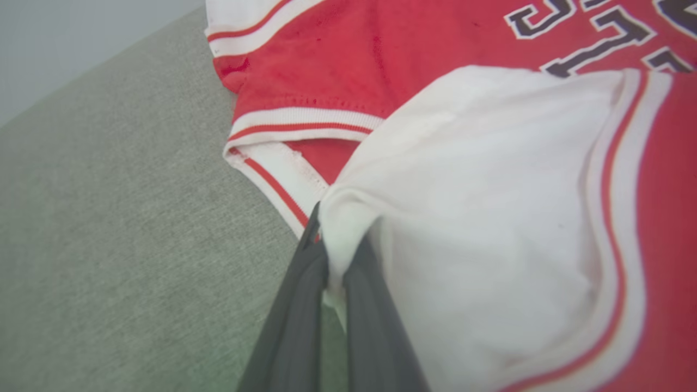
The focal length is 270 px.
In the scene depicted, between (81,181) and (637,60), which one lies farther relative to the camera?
(81,181)

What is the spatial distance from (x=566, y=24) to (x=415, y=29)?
7.9 cm

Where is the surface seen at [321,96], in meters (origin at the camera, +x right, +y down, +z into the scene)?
(-0.013, -0.043, 0.128)

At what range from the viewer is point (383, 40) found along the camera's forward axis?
14.6 cm

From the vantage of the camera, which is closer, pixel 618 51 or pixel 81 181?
pixel 618 51

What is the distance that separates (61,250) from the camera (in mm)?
131

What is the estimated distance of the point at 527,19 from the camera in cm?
14.1

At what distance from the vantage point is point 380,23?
15.2 centimetres

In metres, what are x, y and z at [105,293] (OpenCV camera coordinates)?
(-0.110, 0.048, 0.116)

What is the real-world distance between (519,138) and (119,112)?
9.32 inches

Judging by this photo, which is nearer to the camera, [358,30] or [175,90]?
[358,30]

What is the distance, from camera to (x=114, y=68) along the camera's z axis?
210 millimetres

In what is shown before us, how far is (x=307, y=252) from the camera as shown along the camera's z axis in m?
0.08

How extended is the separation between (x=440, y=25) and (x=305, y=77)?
0.08 metres

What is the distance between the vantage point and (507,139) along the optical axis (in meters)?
0.11

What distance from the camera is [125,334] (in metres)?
0.11

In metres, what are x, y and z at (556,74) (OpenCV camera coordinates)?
(0.098, -0.053, 0.122)

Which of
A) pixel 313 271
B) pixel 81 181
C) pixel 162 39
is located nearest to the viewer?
pixel 313 271

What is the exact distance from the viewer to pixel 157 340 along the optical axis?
0.10 metres

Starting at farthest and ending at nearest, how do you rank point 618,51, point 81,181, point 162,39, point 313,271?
1. point 162,39
2. point 81,181
3. point 618,51
4. point 313,271

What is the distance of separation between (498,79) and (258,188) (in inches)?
4.73

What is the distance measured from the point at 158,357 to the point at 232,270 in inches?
1.69

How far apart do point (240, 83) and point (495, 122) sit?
5.19 inches
